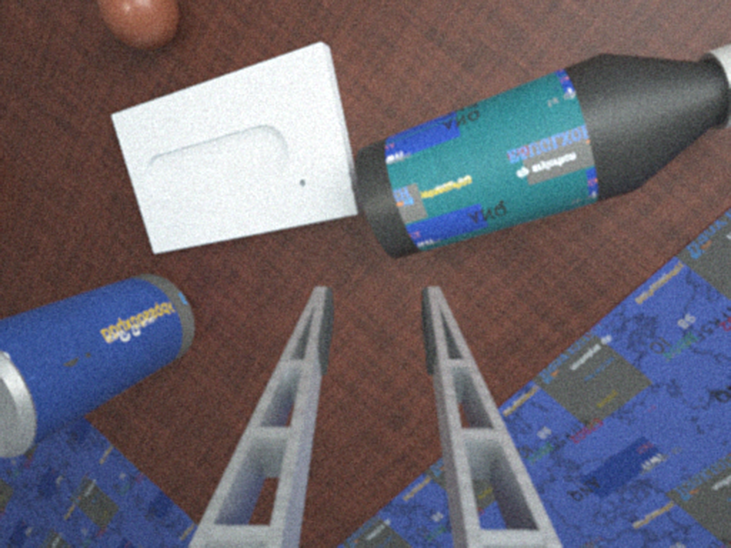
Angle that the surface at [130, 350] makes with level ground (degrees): 90
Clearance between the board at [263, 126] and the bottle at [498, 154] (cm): 1.7
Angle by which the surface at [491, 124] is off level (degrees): 34
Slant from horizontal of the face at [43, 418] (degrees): 90
